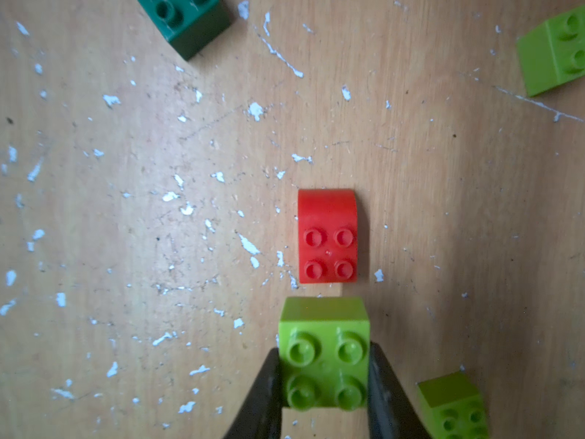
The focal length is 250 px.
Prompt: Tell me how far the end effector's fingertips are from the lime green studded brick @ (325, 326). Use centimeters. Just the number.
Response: 2.1

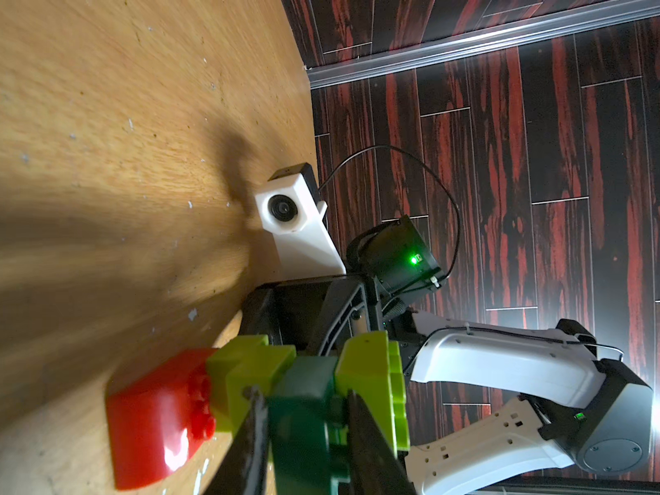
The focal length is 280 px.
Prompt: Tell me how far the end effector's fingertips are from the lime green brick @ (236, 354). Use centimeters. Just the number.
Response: 4.8

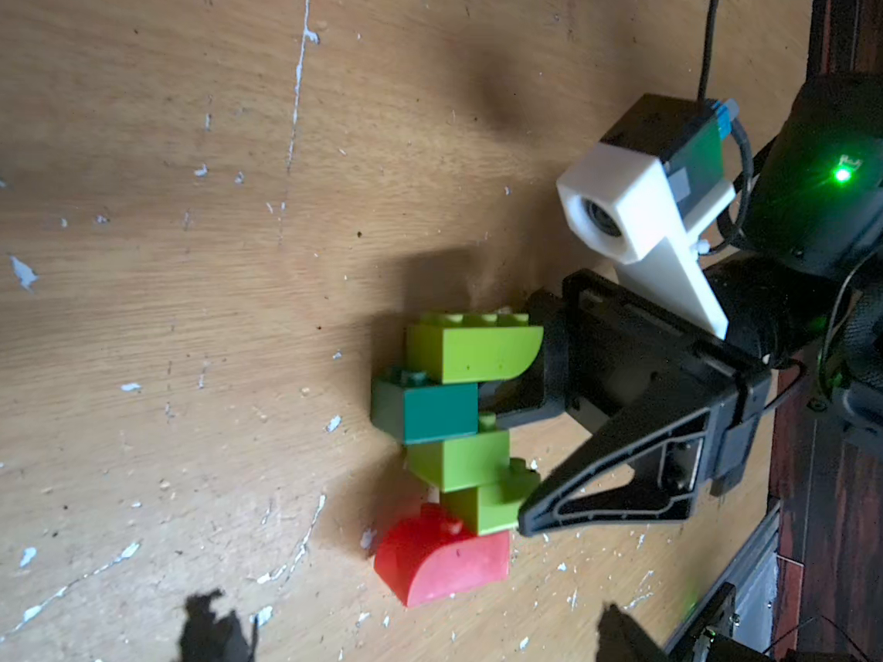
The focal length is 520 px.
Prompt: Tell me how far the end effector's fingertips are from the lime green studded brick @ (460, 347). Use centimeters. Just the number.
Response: 12.5

